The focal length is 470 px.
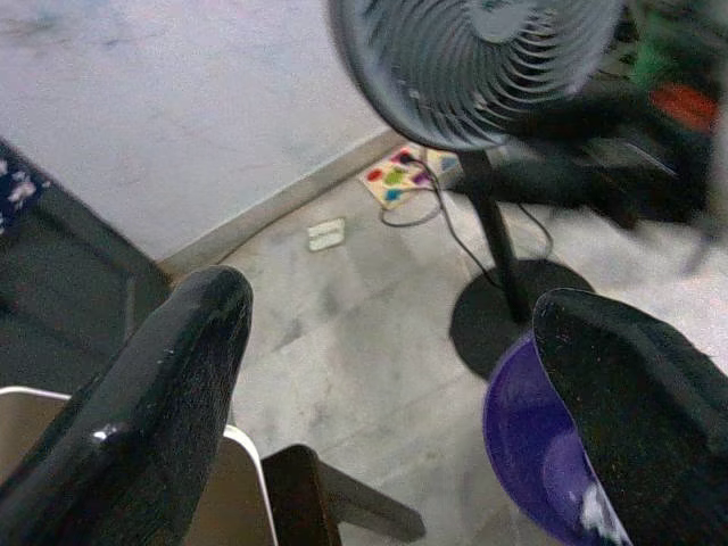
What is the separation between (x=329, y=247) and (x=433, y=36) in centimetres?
86.2

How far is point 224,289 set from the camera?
0.286ft

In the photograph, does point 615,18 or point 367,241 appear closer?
point 615,18

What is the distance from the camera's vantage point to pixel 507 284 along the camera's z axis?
0.79 metres

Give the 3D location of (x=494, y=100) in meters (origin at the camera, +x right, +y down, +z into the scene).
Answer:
(0.117, -0.160, 0.427)

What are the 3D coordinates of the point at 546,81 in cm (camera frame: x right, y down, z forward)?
(16.5, -17.8, 42.5)

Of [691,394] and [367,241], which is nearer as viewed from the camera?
[691,394]

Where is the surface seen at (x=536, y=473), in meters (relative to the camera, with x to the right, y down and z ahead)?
(0.258, 0.304, 0.707)

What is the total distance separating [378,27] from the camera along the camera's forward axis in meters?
0.36

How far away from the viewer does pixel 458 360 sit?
0.92 m

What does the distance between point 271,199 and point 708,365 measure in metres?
1.31

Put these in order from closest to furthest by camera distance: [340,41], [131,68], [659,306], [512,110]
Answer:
1. [340,41]
2. [512,110]
3. [659,306]
4. [131,68]

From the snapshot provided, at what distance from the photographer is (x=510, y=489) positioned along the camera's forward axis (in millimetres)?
506

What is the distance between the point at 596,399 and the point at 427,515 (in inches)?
31.99

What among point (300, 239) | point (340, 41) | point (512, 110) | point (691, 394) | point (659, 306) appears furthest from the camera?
point (300, 239)

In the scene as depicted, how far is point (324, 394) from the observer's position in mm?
979

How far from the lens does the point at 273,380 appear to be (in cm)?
104.5

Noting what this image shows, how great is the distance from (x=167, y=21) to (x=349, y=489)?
98.9cm

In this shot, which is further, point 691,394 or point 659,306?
point 659,306

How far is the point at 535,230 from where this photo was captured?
1.01 m

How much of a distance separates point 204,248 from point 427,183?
25.98 inches

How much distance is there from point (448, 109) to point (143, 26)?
865 millimetres

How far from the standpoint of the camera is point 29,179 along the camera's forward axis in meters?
0.89
